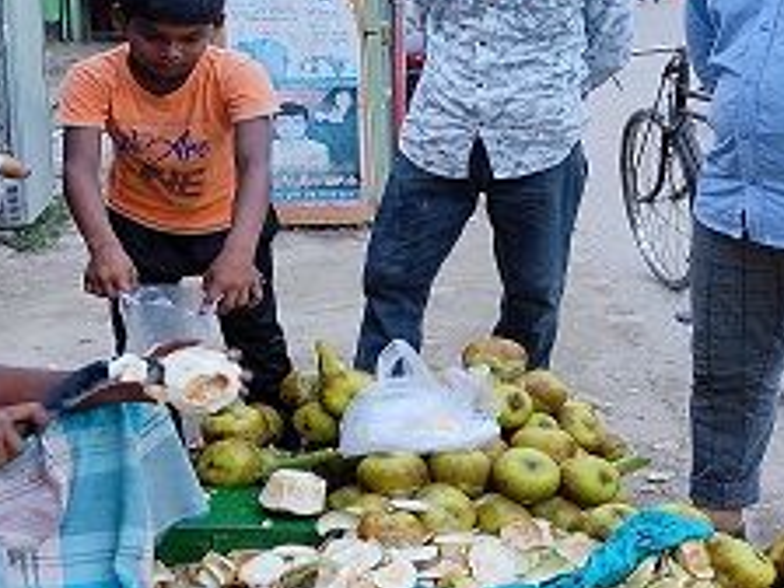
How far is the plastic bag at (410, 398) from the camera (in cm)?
282.0
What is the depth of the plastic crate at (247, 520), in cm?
265.4
